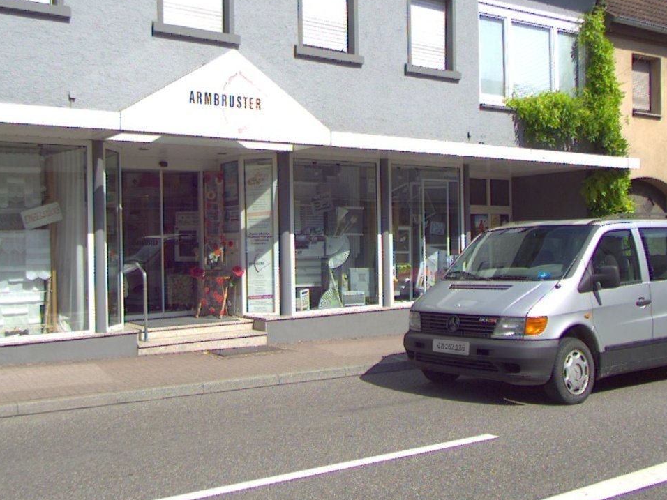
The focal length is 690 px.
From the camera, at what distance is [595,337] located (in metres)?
7.44

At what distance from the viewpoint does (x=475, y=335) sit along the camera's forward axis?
724cm

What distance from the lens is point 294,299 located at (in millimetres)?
11775

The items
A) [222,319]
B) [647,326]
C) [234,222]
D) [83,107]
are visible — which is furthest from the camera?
[234,222]

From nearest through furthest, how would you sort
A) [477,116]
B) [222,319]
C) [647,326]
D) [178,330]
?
[647,326]
[178,330]
[222,319]
[477,116]

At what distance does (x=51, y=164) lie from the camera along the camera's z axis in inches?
352

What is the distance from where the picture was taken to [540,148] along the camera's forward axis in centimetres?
1291

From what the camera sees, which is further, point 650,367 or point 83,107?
point 650,367

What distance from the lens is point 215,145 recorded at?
33.6 feet

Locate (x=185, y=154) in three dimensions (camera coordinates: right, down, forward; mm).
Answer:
(-2399, -1485, 10828)

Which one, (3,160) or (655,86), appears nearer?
(3,160)

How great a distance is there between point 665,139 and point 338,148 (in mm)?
9374

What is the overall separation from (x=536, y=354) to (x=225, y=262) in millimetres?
5544

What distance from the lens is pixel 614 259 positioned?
8.17 metres

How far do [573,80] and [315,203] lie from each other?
267 inches

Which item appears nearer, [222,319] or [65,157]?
[65,157]

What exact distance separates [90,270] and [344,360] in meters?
3.44

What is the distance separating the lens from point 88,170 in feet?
28.0

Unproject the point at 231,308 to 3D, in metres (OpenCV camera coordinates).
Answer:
(-1.63, 0.89, 10.77)

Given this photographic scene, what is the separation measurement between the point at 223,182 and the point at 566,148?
6522 mm

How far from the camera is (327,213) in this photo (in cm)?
1209

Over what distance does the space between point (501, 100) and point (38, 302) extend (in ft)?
30.2

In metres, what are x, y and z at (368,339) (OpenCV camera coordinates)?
(0.48, 1.28, 10.42)
